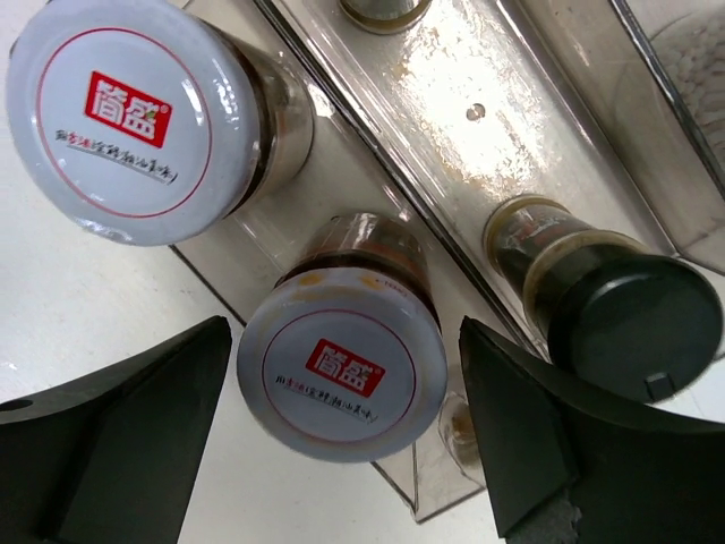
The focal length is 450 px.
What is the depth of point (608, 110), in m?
0.183
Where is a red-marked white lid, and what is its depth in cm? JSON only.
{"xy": [131, 107], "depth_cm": 10.7}
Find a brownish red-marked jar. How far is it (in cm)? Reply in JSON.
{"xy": [628, 317], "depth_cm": 10.6}
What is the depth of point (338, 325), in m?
0.121
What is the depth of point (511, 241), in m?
0.171
